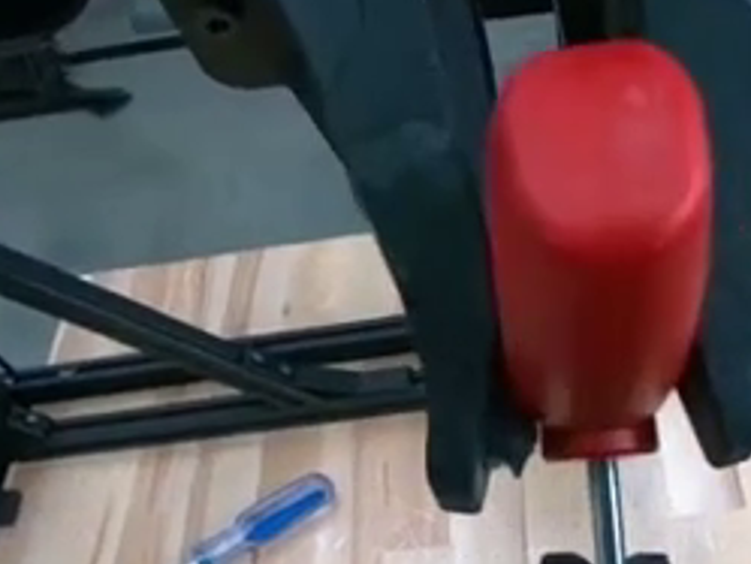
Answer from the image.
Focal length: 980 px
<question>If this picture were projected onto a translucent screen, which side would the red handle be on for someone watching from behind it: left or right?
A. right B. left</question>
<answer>B.</answer>
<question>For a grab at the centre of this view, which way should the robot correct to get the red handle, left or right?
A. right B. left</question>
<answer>A.</answer>
